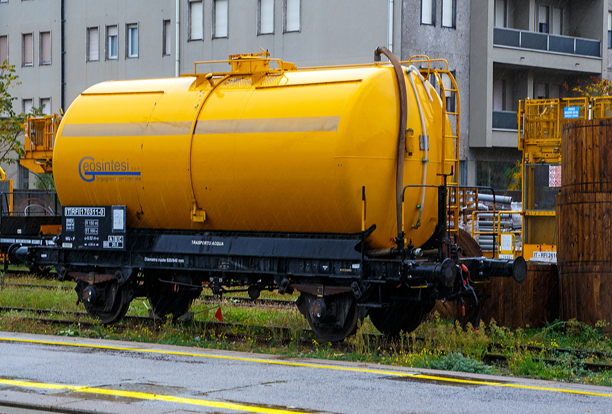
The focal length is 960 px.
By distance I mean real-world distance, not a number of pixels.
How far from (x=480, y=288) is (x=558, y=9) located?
30.5m

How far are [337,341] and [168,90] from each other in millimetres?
4350

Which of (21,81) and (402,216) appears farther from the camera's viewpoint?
(21,81)

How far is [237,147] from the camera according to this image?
12.8 metres

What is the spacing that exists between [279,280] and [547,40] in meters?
29.6

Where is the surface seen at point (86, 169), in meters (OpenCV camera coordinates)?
(-3.28, -0.57, 14.34)

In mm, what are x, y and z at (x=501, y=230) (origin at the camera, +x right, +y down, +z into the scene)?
(5563, 675, 27354)

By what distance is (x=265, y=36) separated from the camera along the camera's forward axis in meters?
38.3

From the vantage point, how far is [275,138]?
12.5 meters

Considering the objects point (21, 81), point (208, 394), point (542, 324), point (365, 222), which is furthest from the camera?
point (21, 81)

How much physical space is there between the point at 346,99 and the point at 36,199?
16.6m

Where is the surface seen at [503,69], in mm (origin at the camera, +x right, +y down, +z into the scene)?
(8060, -5645, 39357)

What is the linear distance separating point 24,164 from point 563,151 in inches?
642

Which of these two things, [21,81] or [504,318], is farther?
[21,81]

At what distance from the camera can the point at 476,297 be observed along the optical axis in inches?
500

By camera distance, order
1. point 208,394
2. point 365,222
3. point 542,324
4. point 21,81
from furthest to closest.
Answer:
point 21,81
point 542,324
point 365,222
point 208,394

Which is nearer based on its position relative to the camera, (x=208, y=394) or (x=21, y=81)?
(x=208, y=394)

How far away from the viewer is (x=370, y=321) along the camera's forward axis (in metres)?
15.4

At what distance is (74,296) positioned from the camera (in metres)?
19.1

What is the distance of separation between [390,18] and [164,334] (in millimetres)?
23180

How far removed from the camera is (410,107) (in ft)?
41.4

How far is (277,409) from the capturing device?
26.2ft

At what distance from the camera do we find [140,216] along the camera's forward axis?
14.1 meters
